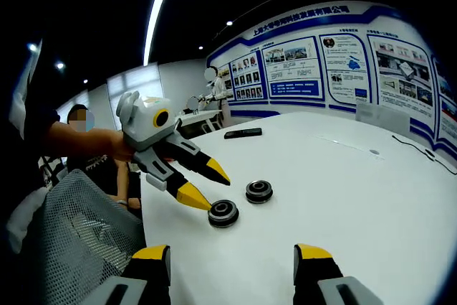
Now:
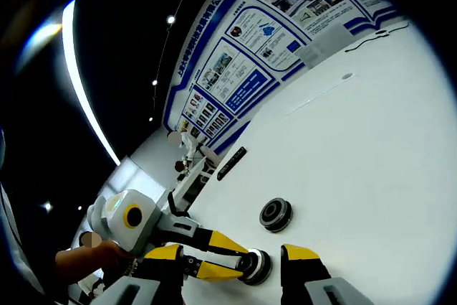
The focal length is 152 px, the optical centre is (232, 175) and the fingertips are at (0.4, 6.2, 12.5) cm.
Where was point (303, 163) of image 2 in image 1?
[298, 175]
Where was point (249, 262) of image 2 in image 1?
[224, 208]
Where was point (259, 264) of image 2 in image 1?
[230, 214]
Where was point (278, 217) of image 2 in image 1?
[260, 193]
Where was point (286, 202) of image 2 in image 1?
[271, 188]
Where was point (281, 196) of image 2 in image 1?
[270, 182]
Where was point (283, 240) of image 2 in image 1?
[253, 209]
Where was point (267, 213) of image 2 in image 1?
[255, 186]
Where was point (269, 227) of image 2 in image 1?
[249, 195]
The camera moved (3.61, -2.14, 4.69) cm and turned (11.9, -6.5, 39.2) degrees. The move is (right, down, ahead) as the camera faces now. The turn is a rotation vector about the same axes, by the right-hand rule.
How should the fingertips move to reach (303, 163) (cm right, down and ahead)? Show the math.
In image 1: (298, 175)
Lens distortion: small
Corrected for the turn = (298, 175) rotated by (-11.9, 6.5, -39.2) degrees = (312, 155)
Shift in x = 312 - 303 = 9 px, too small to triangulate
Depth ≈ 22.6 cm
Right of the camera ≈ 11.5 cm
Down from the camera ≈ -1.9 cm
Offset = (right, down, depth) - fingertips = (11.5, -1.9, 22.6) - (0.4, 6.2, 12.5) = (11.1, -8.1, 10.1) cm
Is that point where the fingertips would close? no
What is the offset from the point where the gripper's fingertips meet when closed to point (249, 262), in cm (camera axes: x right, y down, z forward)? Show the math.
In image 1: (224, 208)
Lens distortion: too large to triangulate
Depth ≈ 14.4 cm
Right of the camera ≈ 1.9 cm
Down from the camera ≈ 9.4 cm
Offset = (right, down, depth) - fingertips = (1.9, 9.4, 14.4) - (0.4, 6.2, 12.5) = (1.5, 3.2, 1.9) cm
Is that point where the fingertips would close? no
